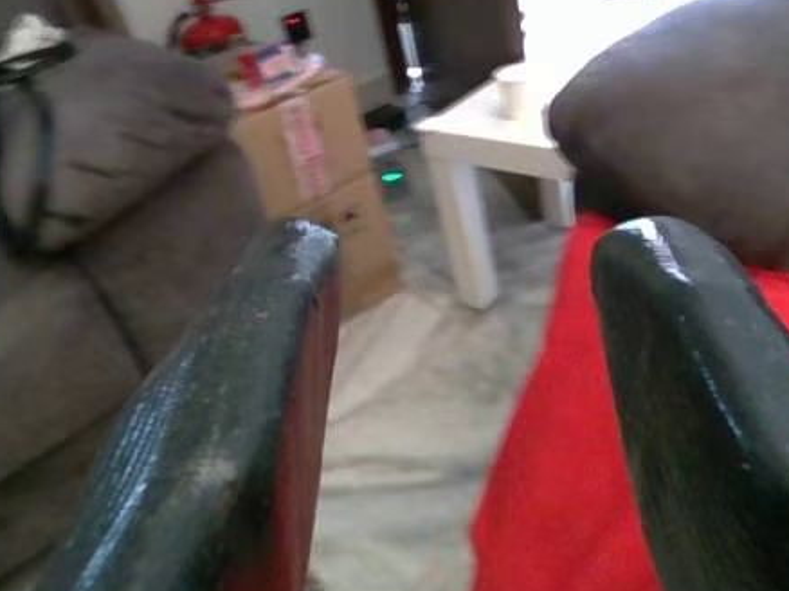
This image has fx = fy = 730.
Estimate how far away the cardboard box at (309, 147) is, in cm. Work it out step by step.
True span ≈ 16.7 cm
Edges: (284, 100), (332, 191)
Apparent span = √((332 - 284)² + (191 - 100)²) = 103 px
Depth = focal length × true span / apparent span = 730 × 16.7 / 103 = 118.4 cm
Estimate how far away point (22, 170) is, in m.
0.79
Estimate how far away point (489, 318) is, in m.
1.19
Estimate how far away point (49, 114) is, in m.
0.81
